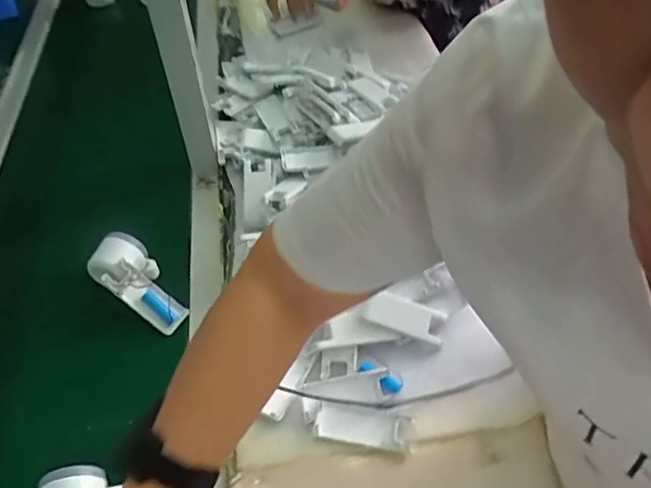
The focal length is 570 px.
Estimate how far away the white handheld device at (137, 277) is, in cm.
70.9
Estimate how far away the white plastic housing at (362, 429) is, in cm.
59.8
